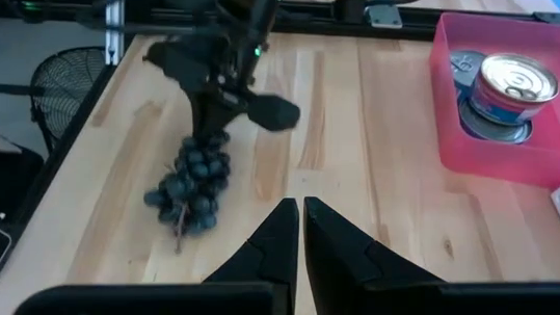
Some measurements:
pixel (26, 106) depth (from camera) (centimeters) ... 158
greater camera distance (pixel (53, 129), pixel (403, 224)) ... pixel (53, 129)
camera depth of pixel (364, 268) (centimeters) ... 6
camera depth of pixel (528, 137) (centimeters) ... 40
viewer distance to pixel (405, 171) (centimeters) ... 41
